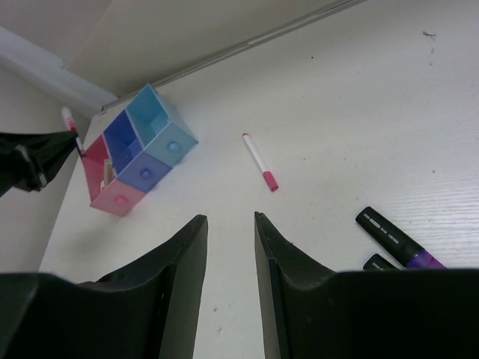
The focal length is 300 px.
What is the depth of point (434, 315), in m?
0.030
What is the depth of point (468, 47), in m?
0.366
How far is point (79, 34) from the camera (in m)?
0.703
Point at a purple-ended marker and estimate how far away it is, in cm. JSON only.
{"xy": [393, 233], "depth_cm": 31.4}
